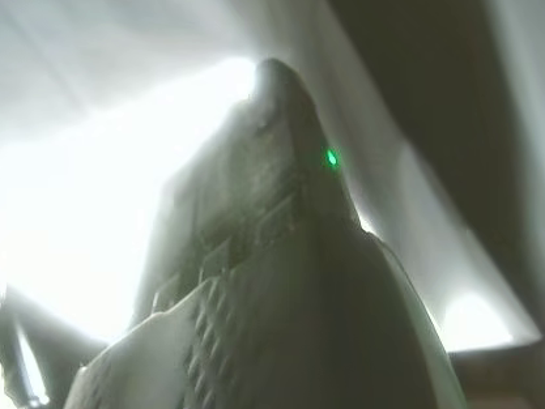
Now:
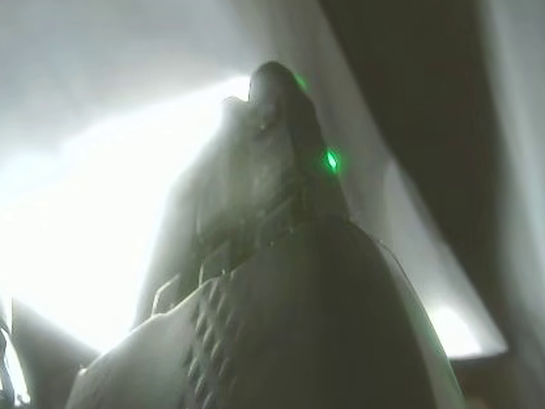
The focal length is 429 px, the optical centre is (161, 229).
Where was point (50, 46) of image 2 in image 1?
[43, 40]
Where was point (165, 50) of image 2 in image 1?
[156, 36]
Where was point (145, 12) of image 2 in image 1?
out of view
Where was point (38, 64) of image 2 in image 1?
[33, 60]
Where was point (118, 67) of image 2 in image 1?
[111, 57]
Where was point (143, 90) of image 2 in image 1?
[137, 79]
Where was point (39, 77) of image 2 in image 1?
[35, 73]
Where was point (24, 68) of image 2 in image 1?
[20, 65]
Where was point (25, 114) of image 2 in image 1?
[24, 111]
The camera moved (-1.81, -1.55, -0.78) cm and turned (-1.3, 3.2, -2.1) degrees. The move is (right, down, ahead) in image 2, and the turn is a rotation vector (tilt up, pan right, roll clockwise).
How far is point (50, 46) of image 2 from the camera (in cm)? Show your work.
In image 1: (43, 40)
Lens distortion: small
Corrected for the turn = (43, 40) rotated by (1.3, -3.2, 2.1) degrees = (23, 20)
Shift in x = 23 - 50 = -27 px
Pixels from centre = 23 - 161 = -138 px
Depth = (focal length · move right - pixels from centre · move ahead) / shift = (429 · (-1.81) - (-138) · (-0.78)) / (-27) = (-776.49 - 107.64) / (-27) = -884.13 / (-27) = 32.7 cm
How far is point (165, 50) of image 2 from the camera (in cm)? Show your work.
In image 1: (156, 36)
Lens distortion: small
Corrected for the turn = (156, 36) rotated by (1.3, -3.2, 2.1) degrees = (139, 23)
Shift in y = 23 - 50 = -27 px
Pixels from centre = 23 - 229 = -206 px
Depth = (focal length · move down - pixels from centre · move ahead) / shift = (429 · (-1.55) - (-206) · (-0.78)) / (-27) = (-664.95 - 160.68) / (-27) = -825.63 / (-27) = 30.6 cm
